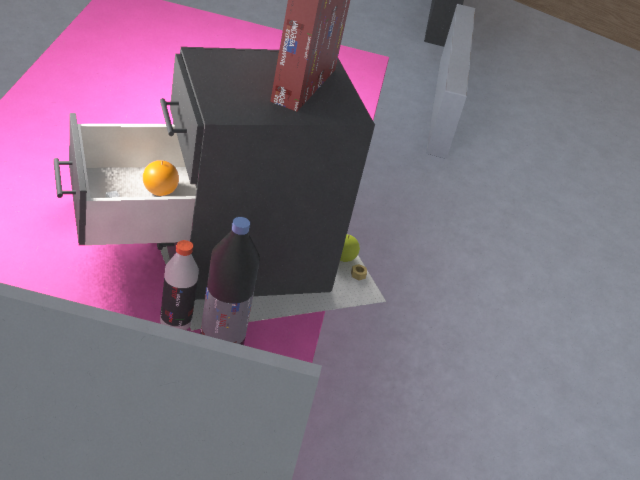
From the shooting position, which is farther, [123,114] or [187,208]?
[123,114]

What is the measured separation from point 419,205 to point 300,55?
6.103 feet

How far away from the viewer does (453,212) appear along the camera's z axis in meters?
3.46

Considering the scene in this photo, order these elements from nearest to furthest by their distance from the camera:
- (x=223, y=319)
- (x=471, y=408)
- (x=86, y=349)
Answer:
(x=86, y=349) → (x=223, y=319) → (x=471, y=408)

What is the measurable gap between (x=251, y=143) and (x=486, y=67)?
297.2 centimetres

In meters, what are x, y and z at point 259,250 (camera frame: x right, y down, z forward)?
(-0.122, 0.021, 1.865)

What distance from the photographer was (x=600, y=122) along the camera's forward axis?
13.846ft

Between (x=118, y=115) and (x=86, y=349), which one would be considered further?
(x=118, y=115)

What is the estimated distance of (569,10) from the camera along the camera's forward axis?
499.7 centimetres

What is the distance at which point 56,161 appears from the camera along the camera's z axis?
5.966ft

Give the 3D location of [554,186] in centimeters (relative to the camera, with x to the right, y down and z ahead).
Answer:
(94.3, -21.5, 373.2)

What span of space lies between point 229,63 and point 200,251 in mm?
373

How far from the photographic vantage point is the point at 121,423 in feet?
3.91

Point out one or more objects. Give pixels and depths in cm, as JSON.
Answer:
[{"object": "bottle", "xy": [179, 288], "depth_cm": 175.5}]

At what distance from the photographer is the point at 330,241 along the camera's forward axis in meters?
1.90

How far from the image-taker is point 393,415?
2642 millimetres

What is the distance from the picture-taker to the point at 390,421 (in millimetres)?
2623

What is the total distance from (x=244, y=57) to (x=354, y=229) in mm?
1491
